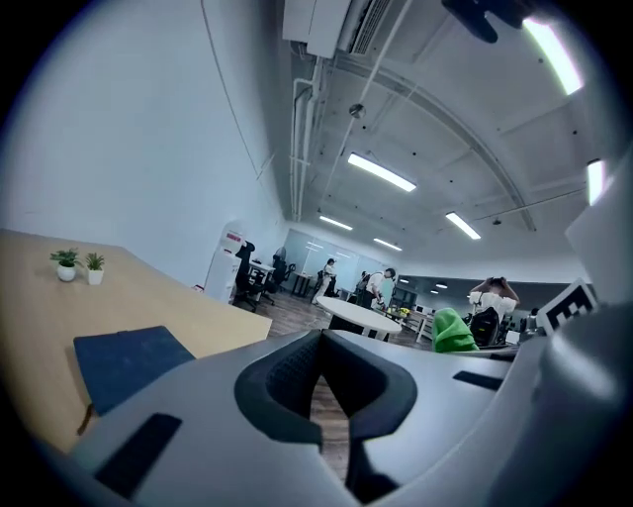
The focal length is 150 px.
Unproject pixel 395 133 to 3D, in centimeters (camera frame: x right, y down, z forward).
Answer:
(137.7, -222.4, 208.8)

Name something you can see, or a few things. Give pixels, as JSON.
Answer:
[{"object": "notebook", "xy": [130, 360]}]

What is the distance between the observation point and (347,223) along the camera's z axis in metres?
5.49

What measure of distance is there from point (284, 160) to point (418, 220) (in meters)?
4.45

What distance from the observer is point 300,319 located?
289.9 cm

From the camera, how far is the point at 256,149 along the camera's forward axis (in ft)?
6.00

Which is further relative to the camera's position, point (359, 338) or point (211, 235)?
point (211, 235)

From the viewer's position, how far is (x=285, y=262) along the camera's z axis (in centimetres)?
481.3

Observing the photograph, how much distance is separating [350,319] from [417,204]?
4.17 metres

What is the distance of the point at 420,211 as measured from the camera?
393.6 cm

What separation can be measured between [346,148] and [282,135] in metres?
1.42

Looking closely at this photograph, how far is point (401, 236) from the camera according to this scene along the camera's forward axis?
5.43m

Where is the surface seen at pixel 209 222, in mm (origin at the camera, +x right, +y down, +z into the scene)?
(-1246, -383, 1459)

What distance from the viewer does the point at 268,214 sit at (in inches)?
136.31

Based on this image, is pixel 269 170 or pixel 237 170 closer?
pixel 237 170

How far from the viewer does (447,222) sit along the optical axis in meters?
3.74

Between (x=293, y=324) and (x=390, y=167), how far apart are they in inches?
153.63

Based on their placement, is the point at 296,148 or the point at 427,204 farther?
the point at 427,204
